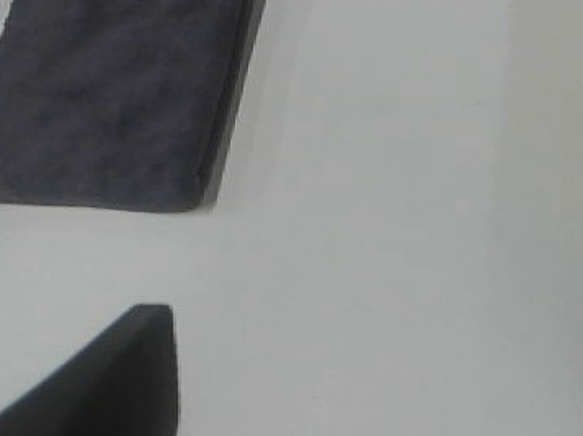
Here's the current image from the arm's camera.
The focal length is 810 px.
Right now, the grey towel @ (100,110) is 37.1 cm from the gripper tips.
